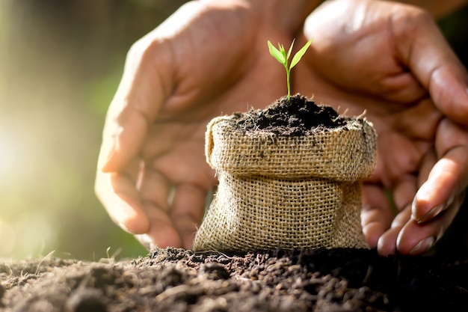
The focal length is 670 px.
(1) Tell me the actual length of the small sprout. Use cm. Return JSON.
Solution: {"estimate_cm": 2.6}
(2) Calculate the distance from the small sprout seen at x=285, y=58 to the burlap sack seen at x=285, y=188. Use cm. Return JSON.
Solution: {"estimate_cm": 5.8}
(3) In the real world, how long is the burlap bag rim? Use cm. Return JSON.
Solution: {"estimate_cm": 7.2}
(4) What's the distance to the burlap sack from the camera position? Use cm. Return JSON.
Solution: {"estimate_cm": 28.8}
